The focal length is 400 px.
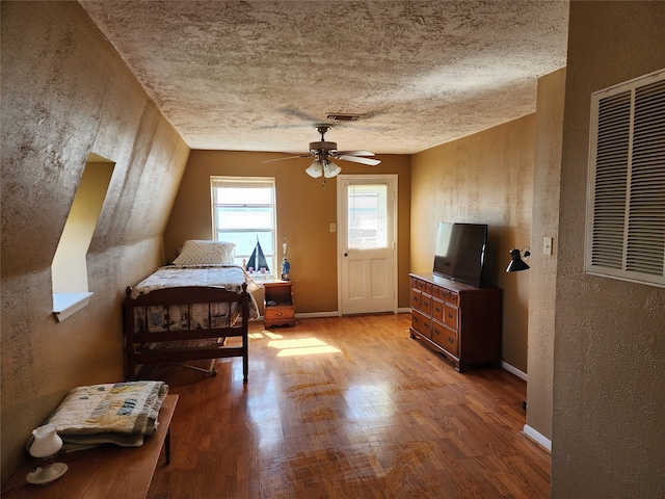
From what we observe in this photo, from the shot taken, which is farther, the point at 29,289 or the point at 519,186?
the point at 519,186

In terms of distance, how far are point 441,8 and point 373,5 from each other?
0.90 feet

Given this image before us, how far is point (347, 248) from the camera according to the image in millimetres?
5812

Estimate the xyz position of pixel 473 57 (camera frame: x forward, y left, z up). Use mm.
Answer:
(2115, -745, 1014)

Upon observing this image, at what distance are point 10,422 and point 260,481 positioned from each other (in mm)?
1243

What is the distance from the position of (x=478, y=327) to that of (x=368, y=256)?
91.9 inches

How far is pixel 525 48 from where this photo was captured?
6.59 ft

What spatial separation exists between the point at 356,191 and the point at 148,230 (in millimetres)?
2856

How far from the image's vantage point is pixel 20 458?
1.67 metres

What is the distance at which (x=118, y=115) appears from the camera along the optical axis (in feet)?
7.46

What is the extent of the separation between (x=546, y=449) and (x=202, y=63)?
10.1 feet

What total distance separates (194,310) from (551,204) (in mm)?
2890

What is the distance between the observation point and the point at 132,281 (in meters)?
3.63

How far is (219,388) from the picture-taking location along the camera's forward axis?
3.50 meters

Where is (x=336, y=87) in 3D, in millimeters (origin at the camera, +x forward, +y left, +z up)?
(2588, -24, 1046)

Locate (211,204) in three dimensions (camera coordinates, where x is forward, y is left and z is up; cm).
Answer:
(532, 161, 60)

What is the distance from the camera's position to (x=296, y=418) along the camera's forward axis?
294 cm

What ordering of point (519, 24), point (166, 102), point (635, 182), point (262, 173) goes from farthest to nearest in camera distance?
point (262, 173), point (166, 102), point (519, 24), point (635, 182)

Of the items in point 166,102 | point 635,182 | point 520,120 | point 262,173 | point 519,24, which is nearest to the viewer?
point 635,182

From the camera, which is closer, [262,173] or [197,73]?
[197,73]

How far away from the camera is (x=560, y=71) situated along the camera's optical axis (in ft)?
7.72

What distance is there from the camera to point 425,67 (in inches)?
88.2

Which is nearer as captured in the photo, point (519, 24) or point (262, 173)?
point (519, 24)
